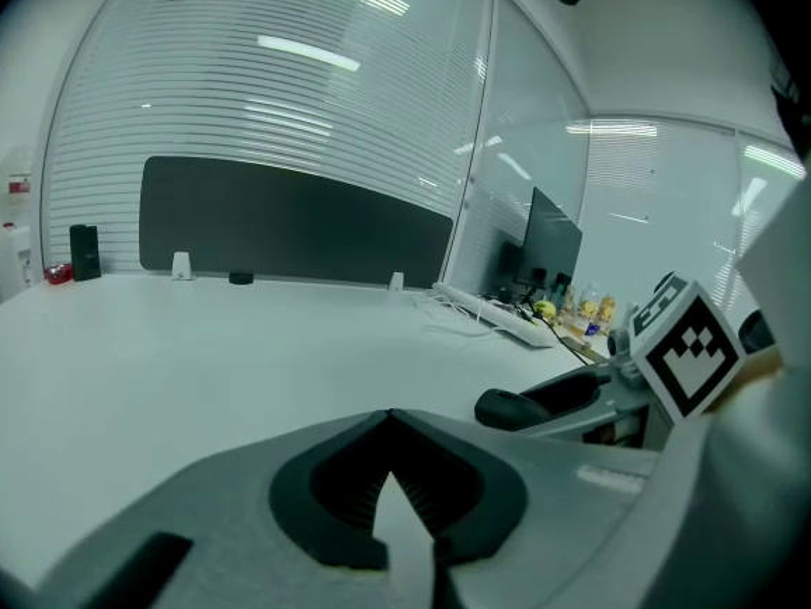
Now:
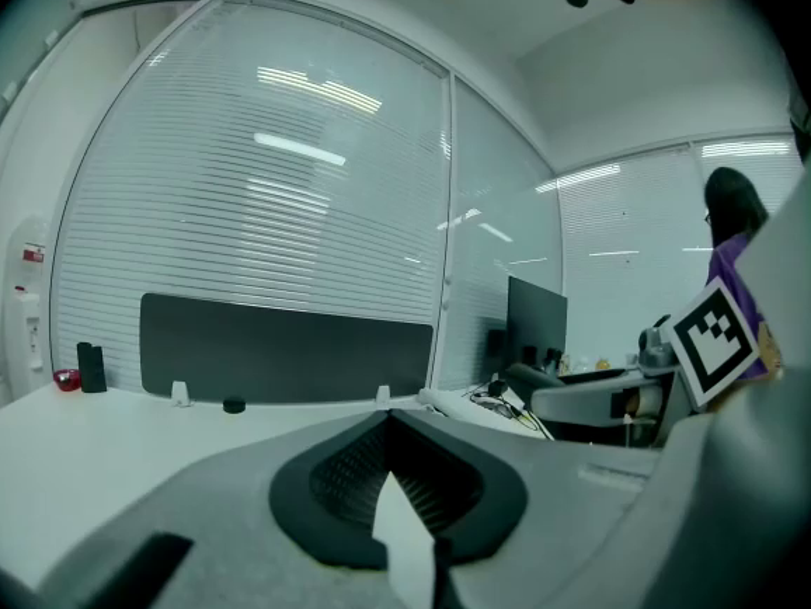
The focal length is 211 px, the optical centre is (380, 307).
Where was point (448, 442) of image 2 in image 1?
on the gripper
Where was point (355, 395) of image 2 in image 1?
[369, 278]
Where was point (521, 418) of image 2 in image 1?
[531, 324]
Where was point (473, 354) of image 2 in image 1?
[486, 263]
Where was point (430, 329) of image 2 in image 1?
[449, 222]
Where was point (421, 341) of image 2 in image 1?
[439, 236]
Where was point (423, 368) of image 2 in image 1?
[437, 263]
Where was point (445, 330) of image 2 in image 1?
[462, 233]
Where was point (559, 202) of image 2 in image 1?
[587, 147]
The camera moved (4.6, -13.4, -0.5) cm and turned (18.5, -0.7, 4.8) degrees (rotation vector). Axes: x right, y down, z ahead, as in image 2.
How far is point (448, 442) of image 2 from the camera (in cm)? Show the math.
Same point in image 1: it moves with the camera, so can't triangulate
Estimated depth ~ 7.1 cm
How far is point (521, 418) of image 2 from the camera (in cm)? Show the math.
Same point in image 1: (531, 324)
Lens distortion: too large to triangulate
Estimated depth ~ 51.0 cm
